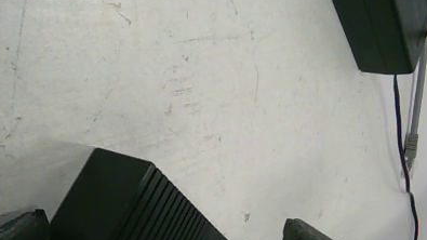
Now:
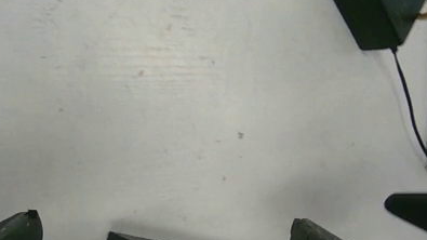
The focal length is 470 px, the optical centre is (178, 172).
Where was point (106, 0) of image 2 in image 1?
[86, 96]
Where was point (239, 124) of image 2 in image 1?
[245, 204]
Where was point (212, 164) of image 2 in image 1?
out of view
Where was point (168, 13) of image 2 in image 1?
[167, 90]
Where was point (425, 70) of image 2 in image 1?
hidden
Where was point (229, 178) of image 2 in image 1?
out of view
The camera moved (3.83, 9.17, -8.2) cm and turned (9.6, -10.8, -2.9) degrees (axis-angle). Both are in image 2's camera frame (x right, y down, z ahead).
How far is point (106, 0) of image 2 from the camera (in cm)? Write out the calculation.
In image 1: (86, 96)
Lens distortion: small
Corrected for the turn = (86, 96) rotated by (-9.6, 10.8, 2.9) degrees = (178, 174)
Disparity in y = 174 - 0 = 174 px
Pixels from centre = 174 - 172 = 2 px
Depth = (focal length * move down - pixels from centre * move ahead) / disparity = (470 * 9.17 - 2 * (-8.2)) / 174 = (4309.9 - (-16.4)) / 174 = 4326.3 / 174 = 24.9 cm
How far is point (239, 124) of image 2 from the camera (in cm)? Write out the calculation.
In image 1: (245, 204)
Lens distortion: small
Corrected for the turn = (245, 204) rotated by (-9.6, 10.8, 2.9) degrees = (338, 294)
Disparity in y = 294 - 124 = 170 px
Pixels from centre = 294 - 172 = 122 px
Depth = (focal length * move down - pixels from centre * move ahead) / disparity = (470 * 9.17 - 122 * (-8.2)) / 170 = (4309.9 - (-1000.4)) / 170 = 5310.3 / 170 = 31.2 cm
